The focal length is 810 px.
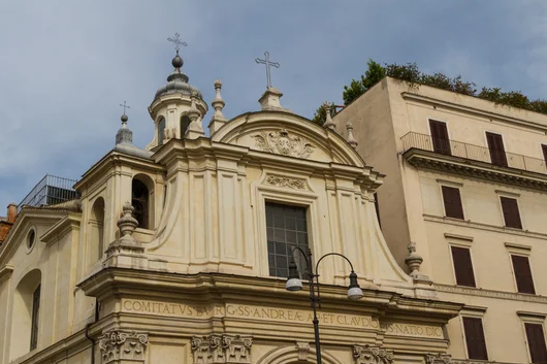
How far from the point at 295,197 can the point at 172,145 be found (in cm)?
415

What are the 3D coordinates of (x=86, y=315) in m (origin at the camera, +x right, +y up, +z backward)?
(-5.30, -3.77, -22.75)

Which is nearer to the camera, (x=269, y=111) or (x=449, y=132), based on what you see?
(x=269, y=111)

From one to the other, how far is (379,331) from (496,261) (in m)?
6.41

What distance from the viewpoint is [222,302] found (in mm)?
21633

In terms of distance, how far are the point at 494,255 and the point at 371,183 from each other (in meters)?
5.40

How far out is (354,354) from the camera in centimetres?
2316

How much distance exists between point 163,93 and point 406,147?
10.1 meters

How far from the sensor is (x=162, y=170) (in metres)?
24.3

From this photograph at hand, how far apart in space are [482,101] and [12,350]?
19671 mm

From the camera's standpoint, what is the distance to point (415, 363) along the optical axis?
24.8 m

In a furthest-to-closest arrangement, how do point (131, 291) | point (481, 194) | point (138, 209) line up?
point (481, 194)
point (138, 209)
point (131, 291)

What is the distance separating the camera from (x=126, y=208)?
2193 centimetres

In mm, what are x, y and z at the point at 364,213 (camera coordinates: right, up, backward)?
(2931, -1027, -25911)

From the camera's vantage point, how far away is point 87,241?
24126 millimetres

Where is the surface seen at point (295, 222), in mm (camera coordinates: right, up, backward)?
(686, -1245, -24940)

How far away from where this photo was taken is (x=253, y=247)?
23.2m

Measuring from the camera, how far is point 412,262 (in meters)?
26.0

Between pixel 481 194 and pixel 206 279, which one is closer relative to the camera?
pixel 206 279

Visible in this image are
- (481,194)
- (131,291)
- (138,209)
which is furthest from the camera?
(481,194)

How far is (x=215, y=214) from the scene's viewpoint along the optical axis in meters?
23.1

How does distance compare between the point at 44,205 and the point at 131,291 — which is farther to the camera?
the point at 44,205

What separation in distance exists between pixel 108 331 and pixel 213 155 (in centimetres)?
612
